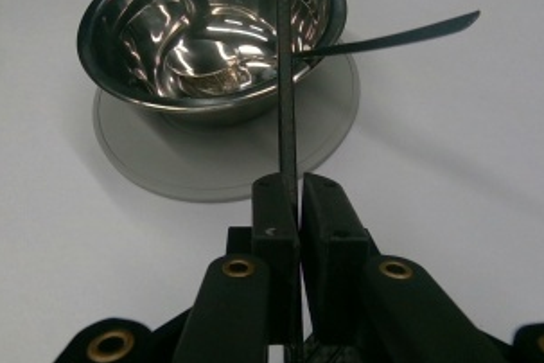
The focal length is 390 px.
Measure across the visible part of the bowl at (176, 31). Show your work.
Physical size ≈ 12.6 cm
Opposite edges: (78, 42), (334, 42)
Size in pixels = 334 - 78 = 256 px
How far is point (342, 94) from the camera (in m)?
0.223
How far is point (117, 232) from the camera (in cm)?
19.4
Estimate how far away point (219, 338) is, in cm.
5.4
